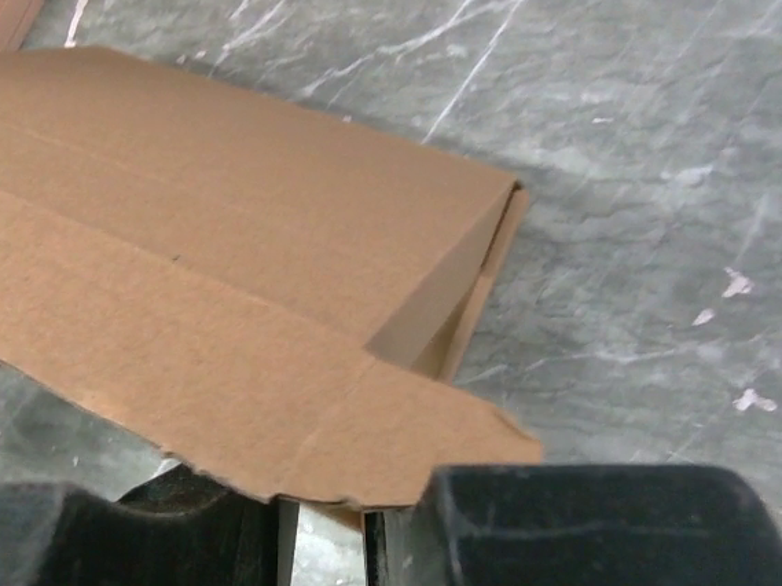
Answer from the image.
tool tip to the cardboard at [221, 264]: 6.1 centimeters
